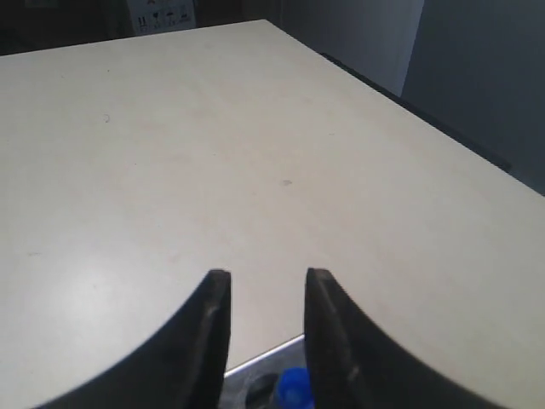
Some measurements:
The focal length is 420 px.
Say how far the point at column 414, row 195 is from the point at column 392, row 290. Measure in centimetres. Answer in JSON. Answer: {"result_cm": 11}
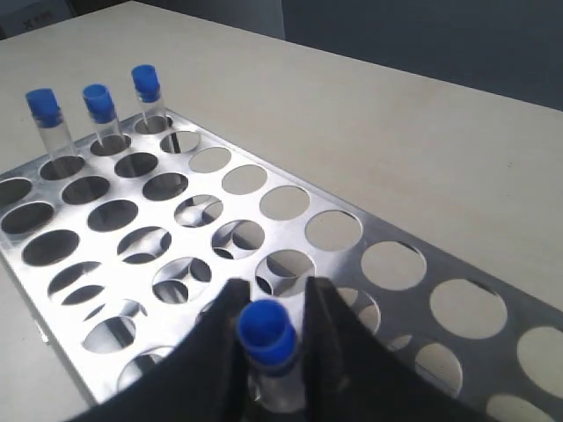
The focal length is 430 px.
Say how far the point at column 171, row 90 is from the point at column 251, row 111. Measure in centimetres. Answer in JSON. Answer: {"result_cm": 11}
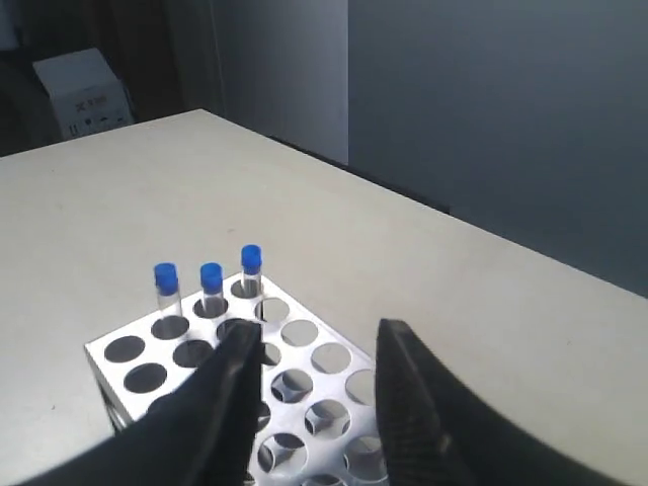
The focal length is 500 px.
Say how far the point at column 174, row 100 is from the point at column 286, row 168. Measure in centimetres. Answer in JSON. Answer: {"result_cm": 129}
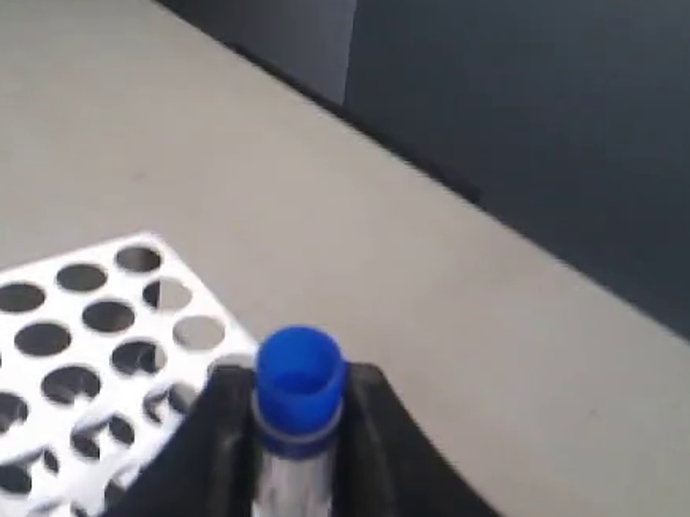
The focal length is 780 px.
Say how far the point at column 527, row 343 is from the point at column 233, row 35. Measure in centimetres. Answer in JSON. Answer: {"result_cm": 111}
